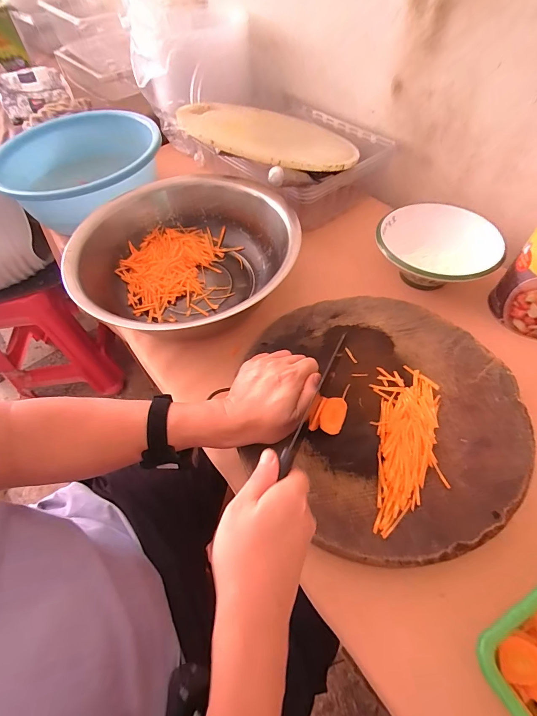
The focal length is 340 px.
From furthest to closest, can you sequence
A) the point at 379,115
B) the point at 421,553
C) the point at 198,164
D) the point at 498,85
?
the point at 198,164 > the point at 379,115 > the point at 498,85 > the point at 421,553

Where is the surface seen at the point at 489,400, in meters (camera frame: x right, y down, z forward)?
(0.275, 0.053, 0.440)

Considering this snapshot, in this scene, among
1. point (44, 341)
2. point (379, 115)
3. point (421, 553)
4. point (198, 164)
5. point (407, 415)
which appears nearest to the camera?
point (421, 553)

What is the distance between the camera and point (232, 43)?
0.693 m

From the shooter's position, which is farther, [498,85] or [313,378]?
[498,85]

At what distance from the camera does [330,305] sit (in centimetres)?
53.2

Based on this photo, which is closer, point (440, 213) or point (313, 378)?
point (313, 378)

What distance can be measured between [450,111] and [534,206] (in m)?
0.218

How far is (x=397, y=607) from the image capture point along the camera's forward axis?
377 millimetres

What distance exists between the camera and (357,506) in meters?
0.373

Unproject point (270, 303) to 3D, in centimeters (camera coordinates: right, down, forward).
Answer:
(0.1, -9.2, 57.8)

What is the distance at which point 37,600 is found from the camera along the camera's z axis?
27.4 centimetres

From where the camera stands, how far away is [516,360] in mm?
521

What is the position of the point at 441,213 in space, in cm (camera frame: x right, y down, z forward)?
(29.3, -24.5, 59.7)

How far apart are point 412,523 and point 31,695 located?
0.346 m

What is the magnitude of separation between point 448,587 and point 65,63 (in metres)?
1.546

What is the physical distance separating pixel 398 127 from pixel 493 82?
0.167 metres

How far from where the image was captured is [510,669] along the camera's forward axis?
0.314m

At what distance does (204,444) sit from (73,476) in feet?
0.472

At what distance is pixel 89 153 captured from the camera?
2.612 feet

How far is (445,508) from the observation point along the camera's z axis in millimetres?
372

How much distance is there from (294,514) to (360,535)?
126 millimetres

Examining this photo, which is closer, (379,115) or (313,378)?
(313,378)
